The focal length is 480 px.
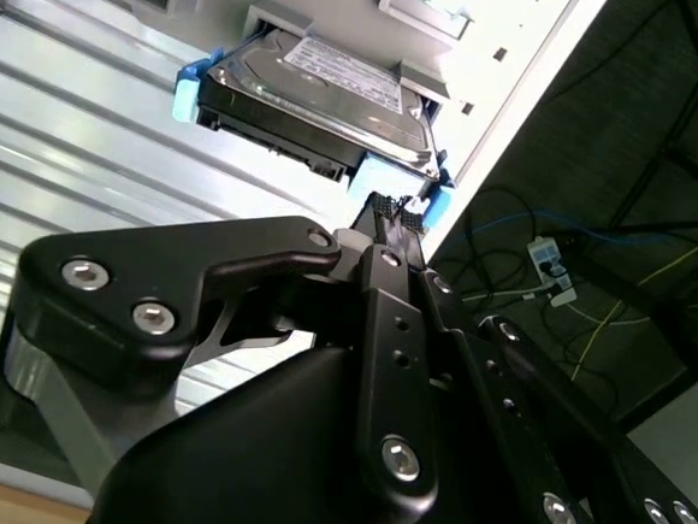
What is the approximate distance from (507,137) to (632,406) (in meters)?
1.572

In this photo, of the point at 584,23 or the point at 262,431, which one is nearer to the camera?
the point at 262,431

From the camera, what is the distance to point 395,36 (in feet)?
0.972

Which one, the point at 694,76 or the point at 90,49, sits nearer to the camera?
the point at 90,49

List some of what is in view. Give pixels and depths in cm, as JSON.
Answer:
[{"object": "disk", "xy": [319, 90], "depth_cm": 20.5}]

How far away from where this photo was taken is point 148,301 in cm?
7.3

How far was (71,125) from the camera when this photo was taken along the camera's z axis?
1.157ft

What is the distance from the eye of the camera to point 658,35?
979 millimetres

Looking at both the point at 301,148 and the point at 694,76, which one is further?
the point at 694,76

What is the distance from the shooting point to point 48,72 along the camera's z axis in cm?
33.3

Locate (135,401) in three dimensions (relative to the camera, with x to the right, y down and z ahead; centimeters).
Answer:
(-3.1, 2.1, 7.0)

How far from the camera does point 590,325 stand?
1378mm

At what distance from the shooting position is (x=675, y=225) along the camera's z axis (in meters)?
0.965

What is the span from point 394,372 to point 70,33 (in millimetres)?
350

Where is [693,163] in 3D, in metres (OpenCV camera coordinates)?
(0.753, -0.216, 1.010)

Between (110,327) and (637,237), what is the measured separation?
1392 mm

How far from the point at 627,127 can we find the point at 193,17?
108.9cm

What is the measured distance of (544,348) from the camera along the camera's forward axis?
1.441 meters
